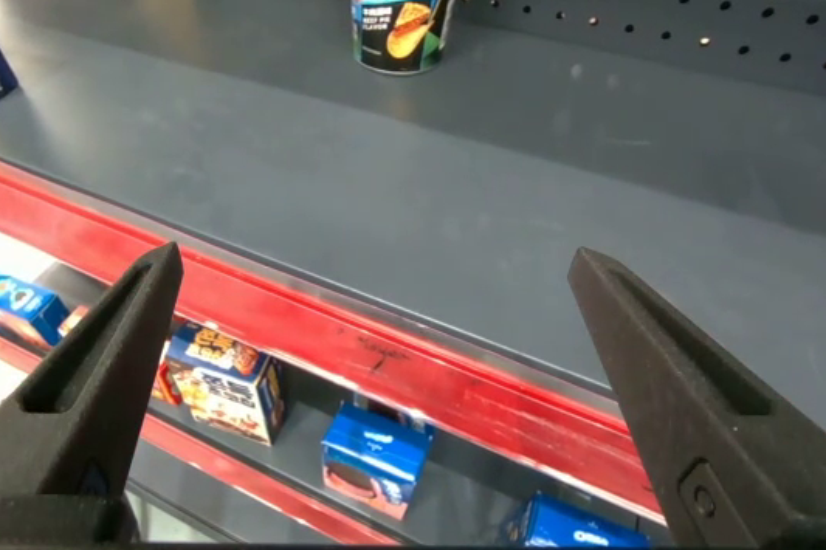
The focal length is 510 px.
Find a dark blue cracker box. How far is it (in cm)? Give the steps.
Position in the image: (20, 307)
Edges: (2, 325), (20, 281)
Size in pixels = sqrt((20 - 2)^2 + (325 - 281)^2) = 48 px
True size ≈ 6.1 cm
Distance from the camera = focal length * true size / size in pixels = 510 * 6.1 / 48 = 64.8 cm
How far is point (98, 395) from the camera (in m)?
0.08
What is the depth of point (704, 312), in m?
0.27
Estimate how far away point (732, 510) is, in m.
0.07
